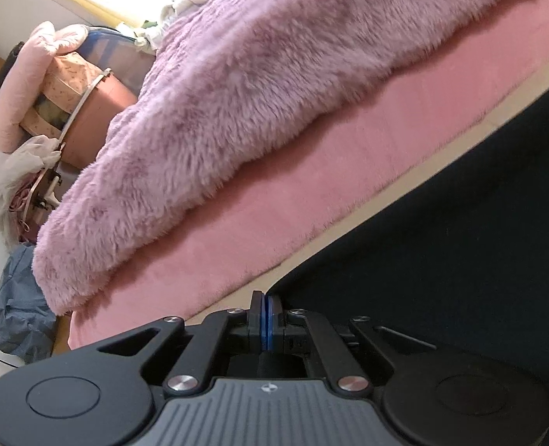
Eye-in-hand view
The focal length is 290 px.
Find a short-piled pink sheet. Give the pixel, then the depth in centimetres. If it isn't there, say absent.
<287, 203>, 22.2 cm
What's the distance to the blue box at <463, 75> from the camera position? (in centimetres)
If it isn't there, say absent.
absent
